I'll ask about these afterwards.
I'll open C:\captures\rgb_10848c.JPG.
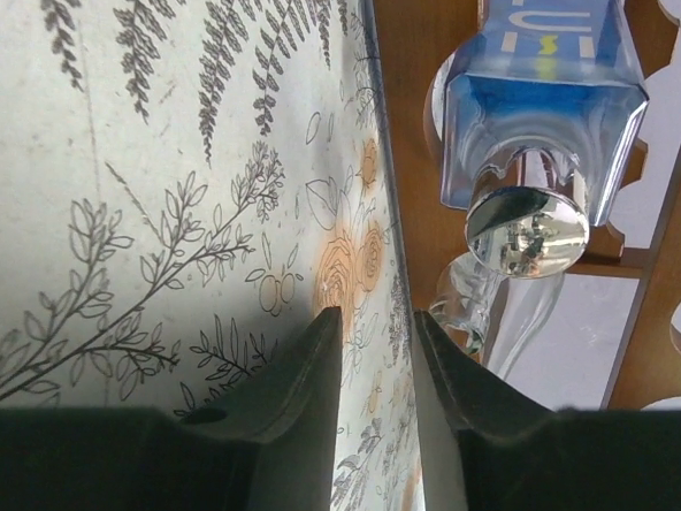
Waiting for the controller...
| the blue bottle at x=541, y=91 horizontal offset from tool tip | 5.0cm right |
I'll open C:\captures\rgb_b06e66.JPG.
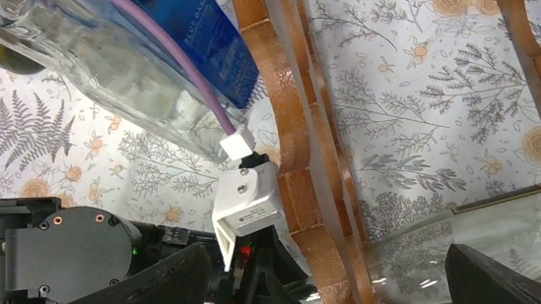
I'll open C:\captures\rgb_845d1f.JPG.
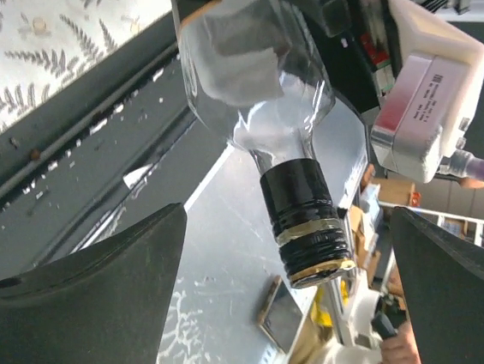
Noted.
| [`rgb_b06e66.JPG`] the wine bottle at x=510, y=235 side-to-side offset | 14.8cm right |
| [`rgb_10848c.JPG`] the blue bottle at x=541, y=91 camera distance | 15.2cm |
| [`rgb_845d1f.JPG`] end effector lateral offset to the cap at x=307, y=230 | 0.7cm right |
